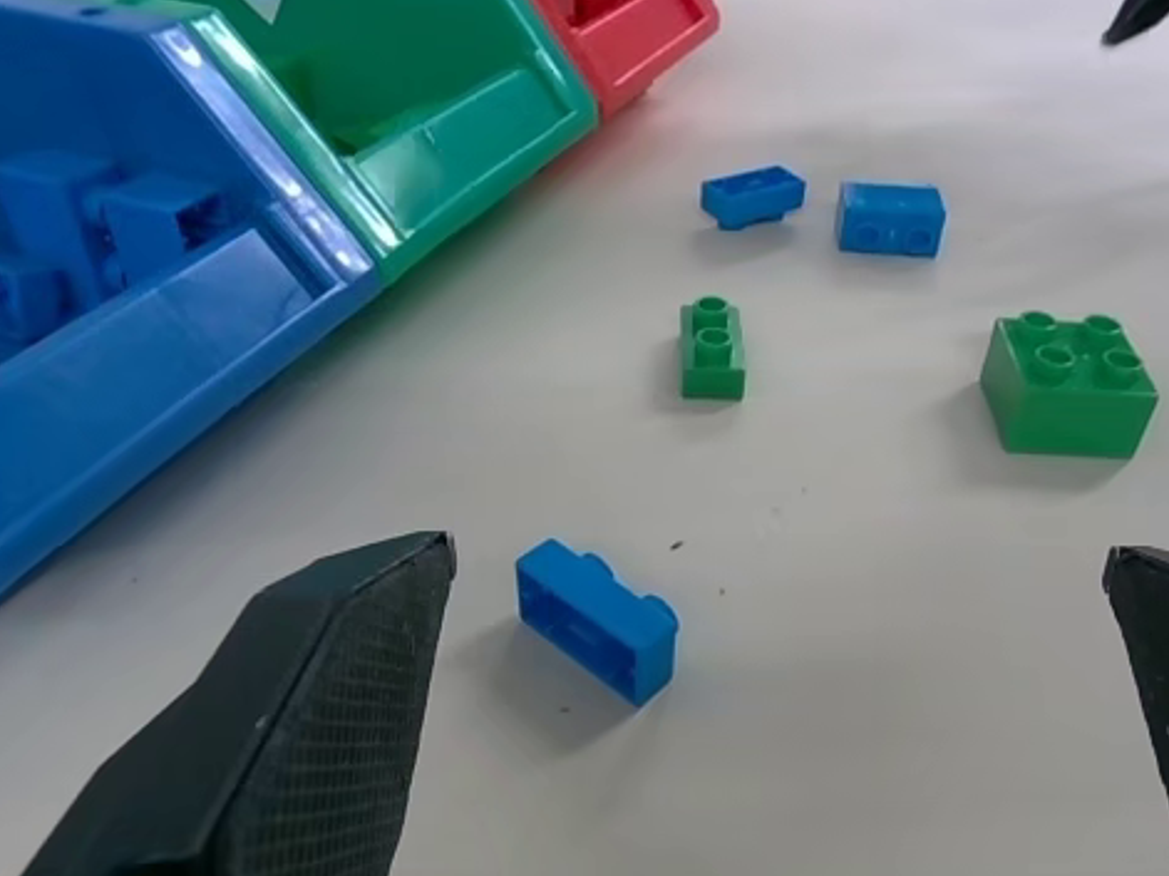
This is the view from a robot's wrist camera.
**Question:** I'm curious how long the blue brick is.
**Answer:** My estimate is 0.034 metres.

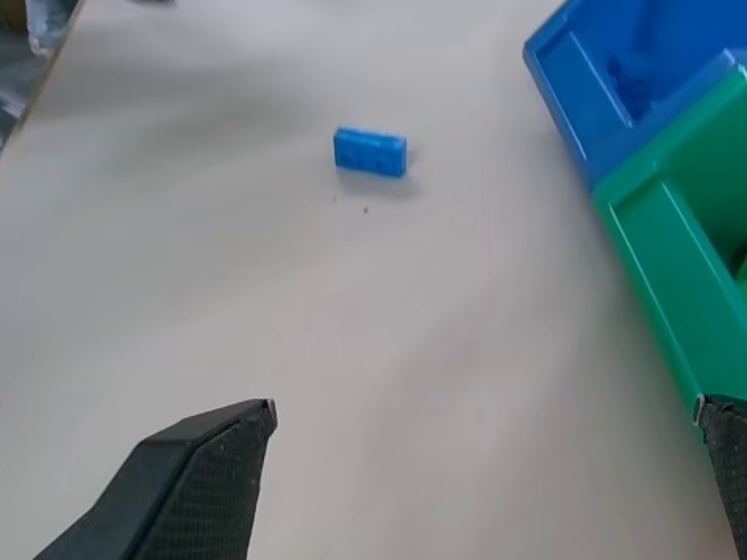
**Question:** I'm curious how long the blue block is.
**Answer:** My estimate is 0.034 metres.

